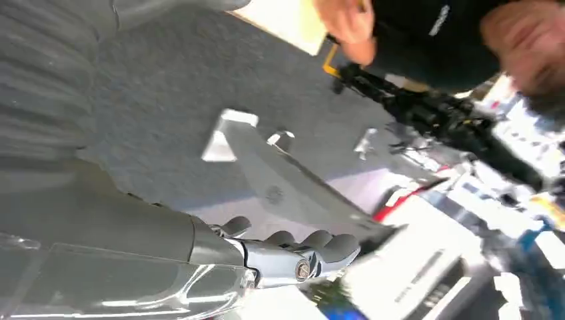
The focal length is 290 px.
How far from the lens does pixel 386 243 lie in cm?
104.6

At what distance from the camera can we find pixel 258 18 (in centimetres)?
42.5

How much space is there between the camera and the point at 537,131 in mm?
1661

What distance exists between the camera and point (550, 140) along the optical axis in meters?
1.608

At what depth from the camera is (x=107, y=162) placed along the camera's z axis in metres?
1.160
